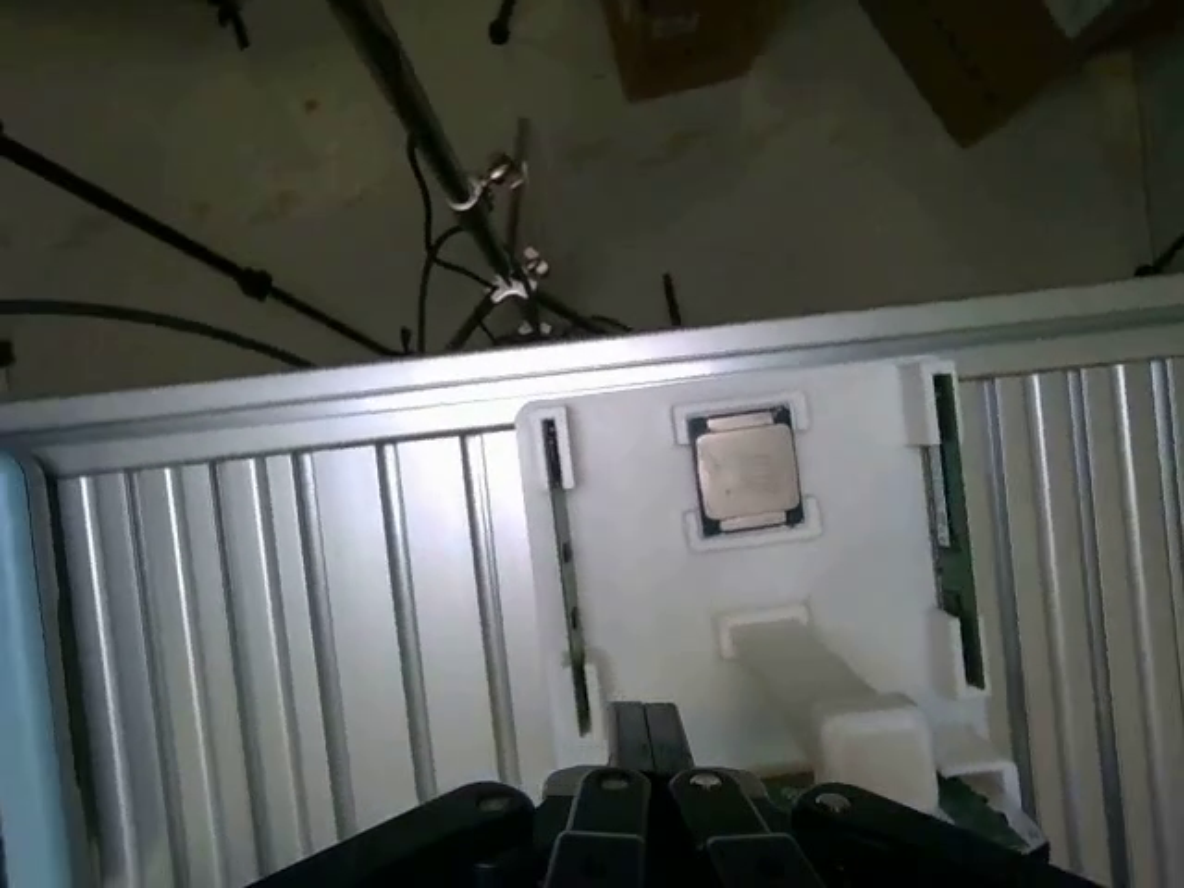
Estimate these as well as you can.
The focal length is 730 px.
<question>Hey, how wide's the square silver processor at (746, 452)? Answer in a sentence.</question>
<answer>The span of the square silver processor at (746, 452) from edge to edge is 42 mm.</answer>
